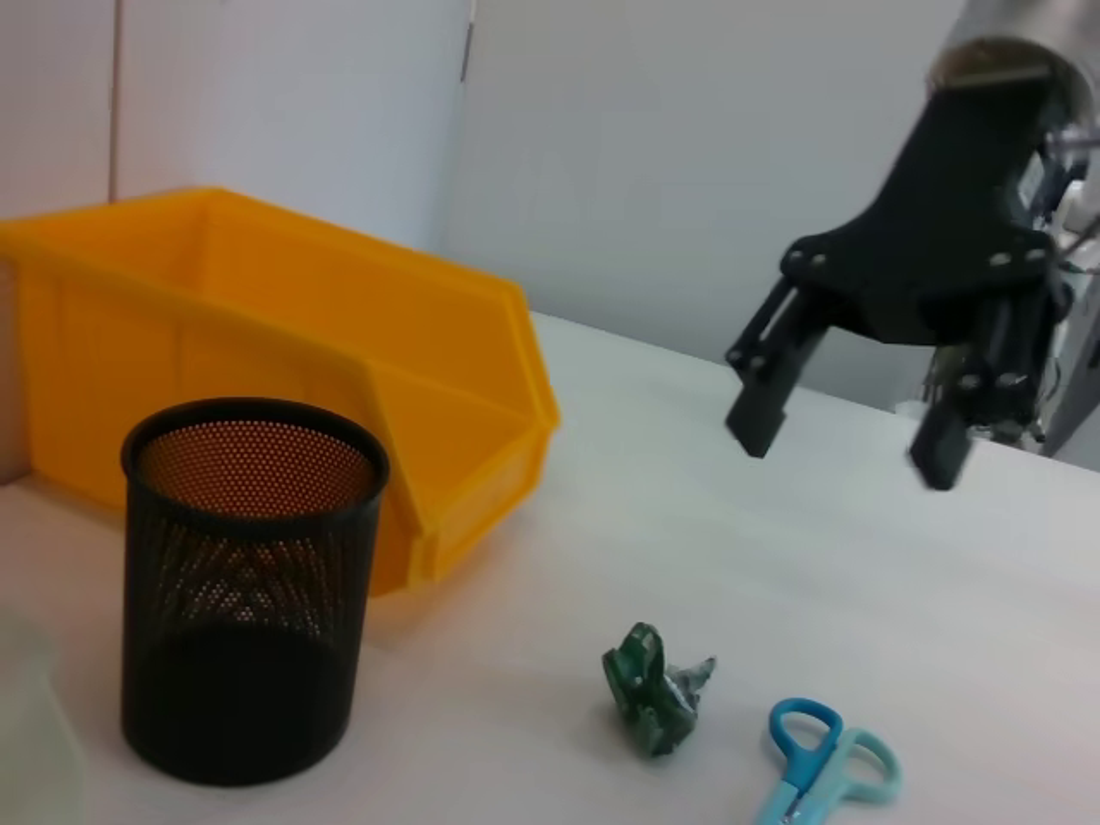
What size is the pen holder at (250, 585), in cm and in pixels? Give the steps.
True span ~ 12.8 cm
Edges: (255, 399), (255, 784)
Apparent span = 784 - 399 = 385 px
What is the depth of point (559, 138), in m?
0.830
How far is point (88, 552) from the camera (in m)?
0.443
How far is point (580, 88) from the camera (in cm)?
81.0
